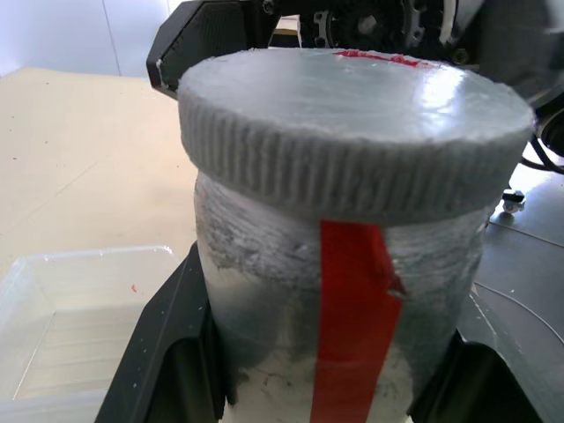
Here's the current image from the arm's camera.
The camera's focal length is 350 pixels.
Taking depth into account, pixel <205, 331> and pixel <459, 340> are 0.044 m apart.
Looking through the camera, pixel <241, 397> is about 0.067 m away.
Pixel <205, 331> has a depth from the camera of 0.060 m.
